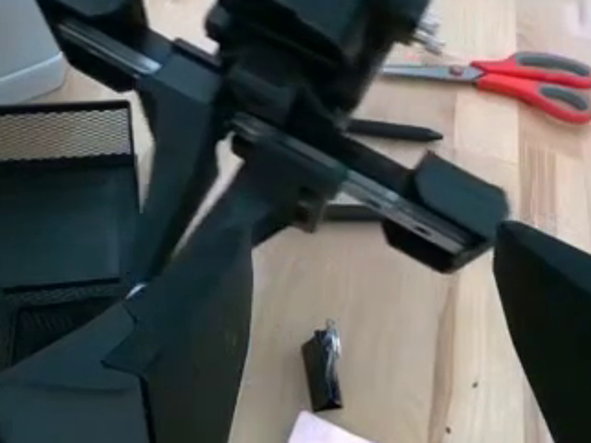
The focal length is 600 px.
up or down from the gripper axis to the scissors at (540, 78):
Down
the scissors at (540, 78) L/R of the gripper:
Right
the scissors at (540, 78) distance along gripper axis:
34.7 cm
